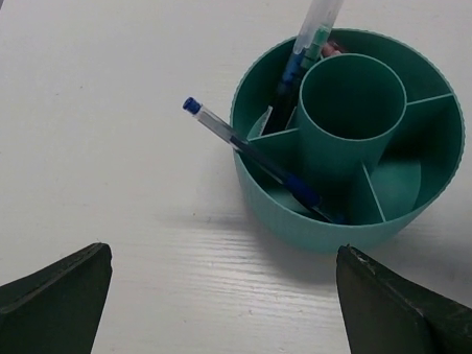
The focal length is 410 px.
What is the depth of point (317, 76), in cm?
25.7
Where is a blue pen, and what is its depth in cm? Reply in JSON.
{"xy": [305, 195], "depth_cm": 27.5}
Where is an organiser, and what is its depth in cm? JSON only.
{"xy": [338, 146], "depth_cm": 23.7}
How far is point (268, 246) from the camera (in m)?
0.334
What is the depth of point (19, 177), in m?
0.372
